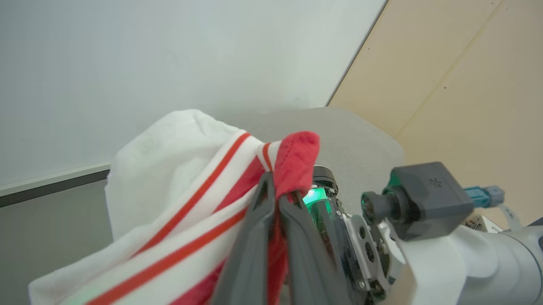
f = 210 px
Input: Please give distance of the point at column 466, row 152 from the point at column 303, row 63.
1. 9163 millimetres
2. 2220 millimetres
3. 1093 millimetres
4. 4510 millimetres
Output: 3.
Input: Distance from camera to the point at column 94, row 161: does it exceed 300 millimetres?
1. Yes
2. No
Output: 1.
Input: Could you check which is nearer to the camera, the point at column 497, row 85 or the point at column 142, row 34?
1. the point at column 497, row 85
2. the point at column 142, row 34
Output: 2.
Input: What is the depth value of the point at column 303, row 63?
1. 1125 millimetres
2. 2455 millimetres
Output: 1.
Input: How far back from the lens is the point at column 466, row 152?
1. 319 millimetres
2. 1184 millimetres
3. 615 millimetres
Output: 2.
